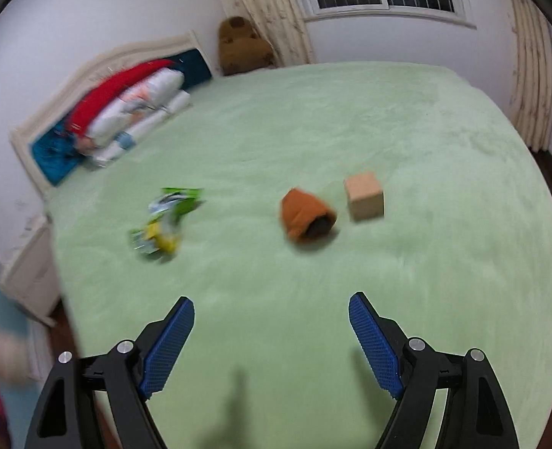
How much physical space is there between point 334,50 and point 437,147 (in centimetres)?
202.5

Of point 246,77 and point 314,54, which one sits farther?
point 314,54

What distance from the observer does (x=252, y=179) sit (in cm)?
34.2

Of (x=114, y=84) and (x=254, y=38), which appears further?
(x=254, y=38)

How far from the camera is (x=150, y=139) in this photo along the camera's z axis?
891mm

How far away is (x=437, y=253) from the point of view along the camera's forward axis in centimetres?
17.1

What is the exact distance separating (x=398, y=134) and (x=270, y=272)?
0.329 m

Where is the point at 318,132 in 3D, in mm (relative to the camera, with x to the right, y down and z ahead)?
(81, -174, 414)

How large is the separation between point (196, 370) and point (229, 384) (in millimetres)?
32

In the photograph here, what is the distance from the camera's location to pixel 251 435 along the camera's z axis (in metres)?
0.107

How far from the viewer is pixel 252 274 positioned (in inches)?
8.34

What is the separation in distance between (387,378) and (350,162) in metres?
0.296

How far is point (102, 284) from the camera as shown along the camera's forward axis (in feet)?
0.848

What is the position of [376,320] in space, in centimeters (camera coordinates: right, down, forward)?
(4.2, 3.9, 8.6)

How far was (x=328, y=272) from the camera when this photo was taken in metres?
0.192

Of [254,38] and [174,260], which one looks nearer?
[174,260]

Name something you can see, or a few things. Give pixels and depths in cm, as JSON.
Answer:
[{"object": "green bedspread", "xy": [346, 118], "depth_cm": 43.9}]

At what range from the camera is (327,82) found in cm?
75.4
